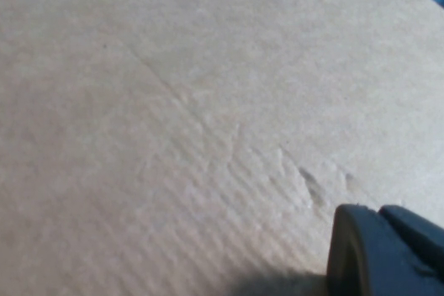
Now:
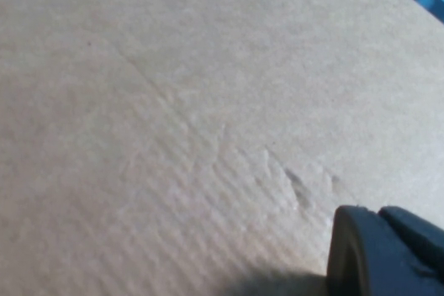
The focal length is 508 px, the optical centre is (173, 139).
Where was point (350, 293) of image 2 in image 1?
on the gripper
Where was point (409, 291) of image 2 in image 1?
on the gripper
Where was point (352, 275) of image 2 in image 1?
on the gripper
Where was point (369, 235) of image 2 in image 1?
on the gripper
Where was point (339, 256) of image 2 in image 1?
on the gripper
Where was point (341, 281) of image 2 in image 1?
on the gripper
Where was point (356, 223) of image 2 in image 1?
on the gripper
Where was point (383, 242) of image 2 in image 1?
on the gripper
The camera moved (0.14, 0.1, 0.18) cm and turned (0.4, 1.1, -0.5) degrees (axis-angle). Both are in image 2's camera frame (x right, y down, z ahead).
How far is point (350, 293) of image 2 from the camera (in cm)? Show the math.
Match in image 1: it moves with the camera, so can't triangulate
Depth by eye ≈ 10.1 cm
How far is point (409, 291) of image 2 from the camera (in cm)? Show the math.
Match in image 1: it moves with the camera, so can't triangulate
Depth by eye ≈ 8.2 cm
